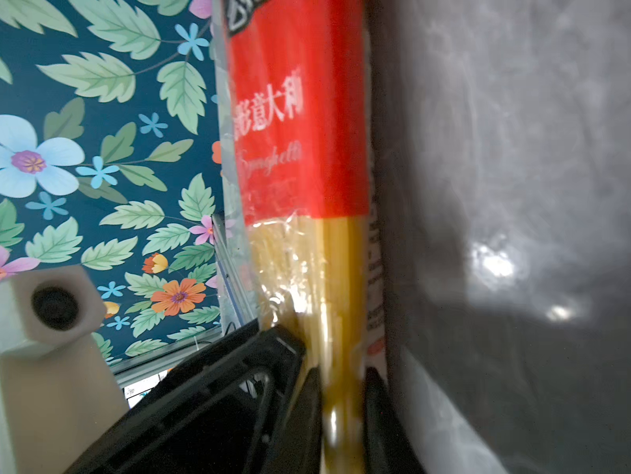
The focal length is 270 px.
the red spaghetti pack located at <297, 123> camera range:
8.1 centimeters
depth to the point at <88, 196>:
35.8 centimeters
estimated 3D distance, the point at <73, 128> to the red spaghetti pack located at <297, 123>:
35.3 centimeters
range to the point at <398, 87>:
8.2 centimeters
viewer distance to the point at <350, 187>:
7.9 centimeters
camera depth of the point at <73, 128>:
31.2 centimeters
